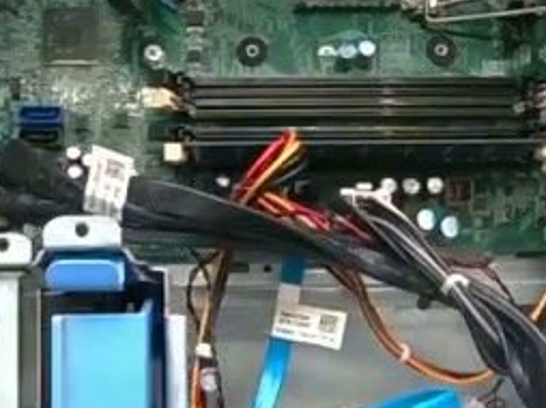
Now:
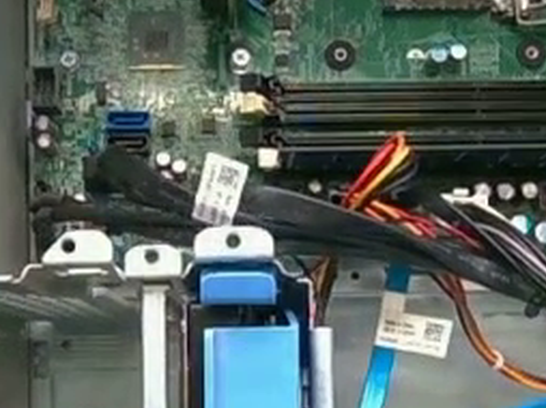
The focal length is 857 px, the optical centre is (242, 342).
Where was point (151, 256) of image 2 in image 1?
[2, 244]
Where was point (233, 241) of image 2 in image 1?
[82, 230]
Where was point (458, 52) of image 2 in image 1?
[367, 49]
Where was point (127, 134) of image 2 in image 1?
[40, 128]
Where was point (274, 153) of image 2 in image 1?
[178, 147]
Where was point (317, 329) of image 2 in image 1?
[172, 317]
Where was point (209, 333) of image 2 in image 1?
[57, 320]
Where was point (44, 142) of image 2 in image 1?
out of view
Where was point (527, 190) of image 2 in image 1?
[433, 185]
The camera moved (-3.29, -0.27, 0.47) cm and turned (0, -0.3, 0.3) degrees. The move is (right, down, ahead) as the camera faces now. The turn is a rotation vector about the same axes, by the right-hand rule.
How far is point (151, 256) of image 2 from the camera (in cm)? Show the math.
Match in image 1: (2, 244)
Lens distortion: small
Corrected for the turn = (2, 244) rotated by (0, 0.3, -0.3) degrees = (6, 245)
Shift in x = 6 − 151 = -145 px
Pixels from centre = 6 − 242 = -236 px
Depth = (focal length × move right − pixels from centre × move ahead) ÷ shift = (857 × (-3.29) − (-236) × 0.47) ÷ (-145) = (-2819.53 − (-110.92)) ÷ (-145) = -2708.61 ÷ (-145) = 18.7 cm
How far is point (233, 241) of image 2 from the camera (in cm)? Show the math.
Match in image 1: (82, 230)
Lens distortion: small
Corrected for the turn = (82, 230) rotated by (0, 0.3, -0.3) degrees = (86, 231)
Shift in x = 86 − 233 = -147 px
Pixels from centre = 86 − 242 = -156 px
Depth = (focal length × move right − pixels from centre × move ahead) ÷ shift = (857 × (-3.29) − (-156) × 0.47) ÷ (-147) = (-2819.53 − (-73.32)) ÷ (-147) = -2746.21 ÷ (-147) = 18.7 cm
